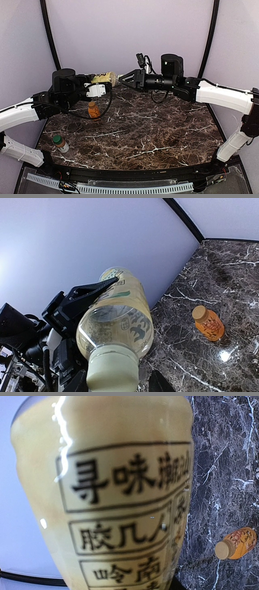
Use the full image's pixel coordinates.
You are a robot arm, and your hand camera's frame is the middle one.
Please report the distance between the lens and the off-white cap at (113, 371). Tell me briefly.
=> Looks like 0.075 m.
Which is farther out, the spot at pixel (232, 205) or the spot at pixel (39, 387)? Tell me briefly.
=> Looks like the spot at pixel (39, 387).
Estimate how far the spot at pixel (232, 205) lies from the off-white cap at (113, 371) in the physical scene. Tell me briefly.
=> That's roughly 0.622 m.
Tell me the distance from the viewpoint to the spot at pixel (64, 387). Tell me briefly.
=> Close to 0.114 m.
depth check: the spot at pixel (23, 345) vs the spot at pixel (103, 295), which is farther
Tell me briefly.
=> The spot at pixel (23, 345) is the farther one.
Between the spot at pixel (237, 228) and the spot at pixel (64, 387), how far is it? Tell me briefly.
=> ~0.709 m
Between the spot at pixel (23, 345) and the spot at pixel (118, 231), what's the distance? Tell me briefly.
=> Around 0.557 m.
